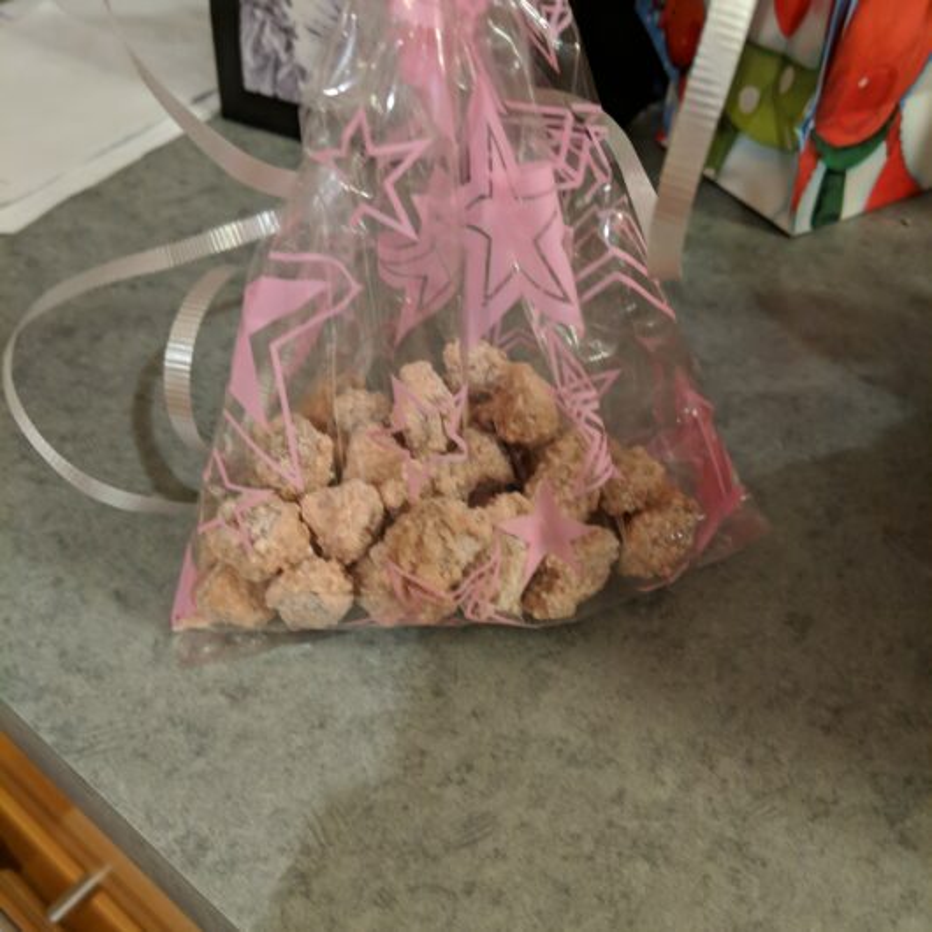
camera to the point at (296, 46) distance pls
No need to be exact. 52 centimetres.
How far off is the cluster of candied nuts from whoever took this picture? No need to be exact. 39 centimetres.
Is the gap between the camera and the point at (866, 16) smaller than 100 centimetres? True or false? True.
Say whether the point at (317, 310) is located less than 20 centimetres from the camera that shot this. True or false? False.
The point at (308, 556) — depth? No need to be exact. 39 centimetres.
